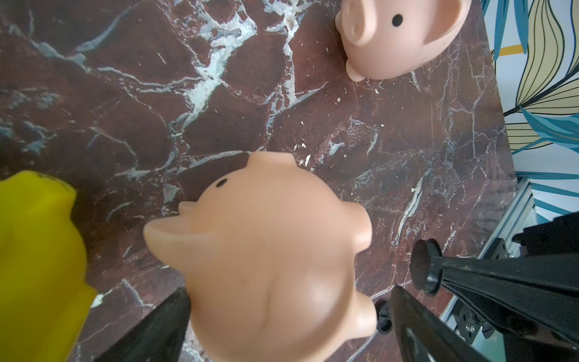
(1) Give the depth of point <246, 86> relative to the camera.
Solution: About 18.2 centimetres.
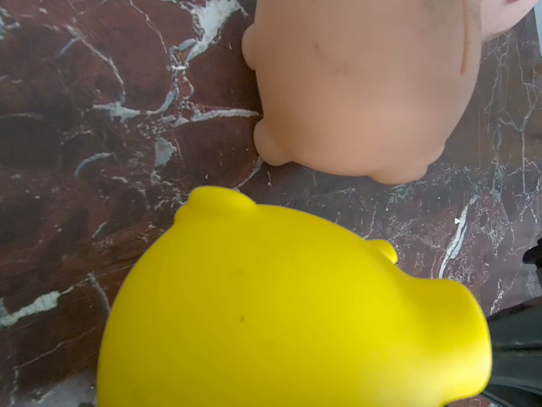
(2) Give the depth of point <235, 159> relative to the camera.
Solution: About 19.1 centimetres.
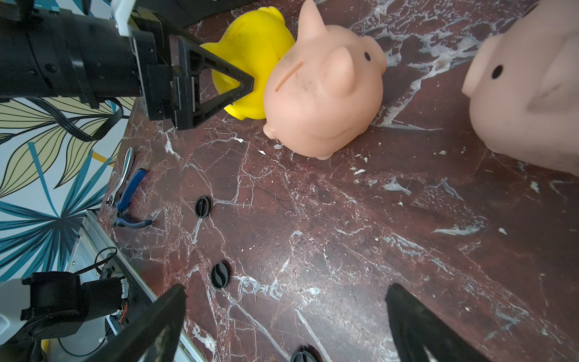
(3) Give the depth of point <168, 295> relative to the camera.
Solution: About 8.5 centimetres.
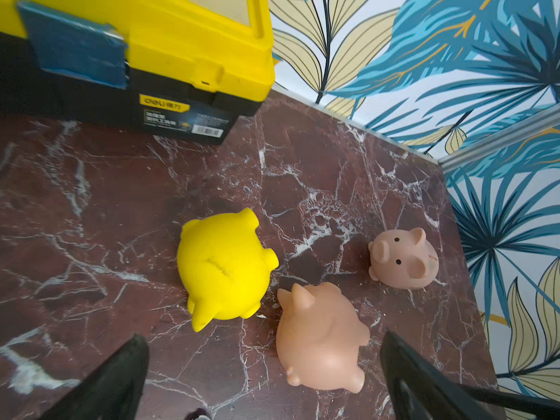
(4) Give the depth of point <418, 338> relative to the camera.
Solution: About 50.4 centimetres.
